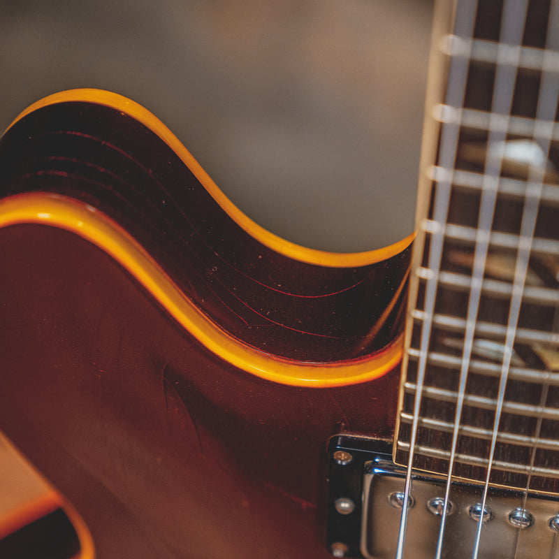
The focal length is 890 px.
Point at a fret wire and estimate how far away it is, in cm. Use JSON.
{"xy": [488, 368], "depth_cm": 19.2}
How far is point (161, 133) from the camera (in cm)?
23.9
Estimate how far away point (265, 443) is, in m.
0.214
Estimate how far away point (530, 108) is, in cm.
16.5
